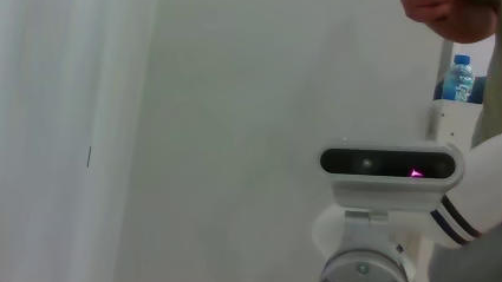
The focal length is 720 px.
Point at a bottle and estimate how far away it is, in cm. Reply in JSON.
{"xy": [458, 82], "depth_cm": 148.2}
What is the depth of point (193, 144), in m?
1.49
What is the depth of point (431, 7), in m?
0.90
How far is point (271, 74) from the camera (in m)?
1.49
